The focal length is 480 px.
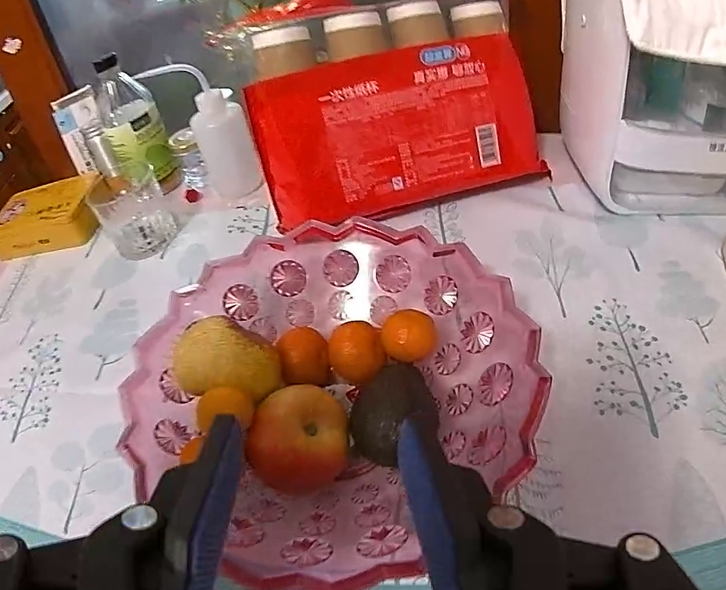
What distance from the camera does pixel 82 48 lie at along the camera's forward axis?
1.716 feet

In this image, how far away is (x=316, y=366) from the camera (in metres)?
0.339

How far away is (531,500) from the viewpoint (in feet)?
0.930

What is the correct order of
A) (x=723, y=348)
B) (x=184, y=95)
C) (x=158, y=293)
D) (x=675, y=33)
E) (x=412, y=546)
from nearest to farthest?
(x=412, y=546), (x=675, y=33), (x=723, y=348), (x=158, y=293), (x=184, y=95)

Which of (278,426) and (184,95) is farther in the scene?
(184,95)

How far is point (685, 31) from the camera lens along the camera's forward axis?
27.1cm

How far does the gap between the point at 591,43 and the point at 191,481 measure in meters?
0.464

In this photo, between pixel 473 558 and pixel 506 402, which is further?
pixel 506 402

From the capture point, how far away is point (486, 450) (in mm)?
266

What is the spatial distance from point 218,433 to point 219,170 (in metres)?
0.472

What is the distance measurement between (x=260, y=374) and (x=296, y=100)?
0.813 feet

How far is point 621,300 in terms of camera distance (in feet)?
1.250

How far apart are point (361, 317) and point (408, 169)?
159 mm

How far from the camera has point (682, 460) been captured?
0.279 m

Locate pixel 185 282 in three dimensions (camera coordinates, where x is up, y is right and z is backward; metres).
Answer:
(0.013, -0.180, -0.460)

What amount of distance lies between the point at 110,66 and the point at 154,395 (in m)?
0.405

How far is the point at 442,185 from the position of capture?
0.459 m

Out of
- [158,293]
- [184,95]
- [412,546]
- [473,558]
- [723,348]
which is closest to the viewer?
[473,558]

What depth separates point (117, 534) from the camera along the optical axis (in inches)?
2.66

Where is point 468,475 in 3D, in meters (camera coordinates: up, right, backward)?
(-0.038, 0.023, -0.095)

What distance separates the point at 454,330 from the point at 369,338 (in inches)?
2.47

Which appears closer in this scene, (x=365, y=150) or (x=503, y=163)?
(x=365, y=150)

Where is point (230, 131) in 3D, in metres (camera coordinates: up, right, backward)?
(0.184, -0.145, -0.495)
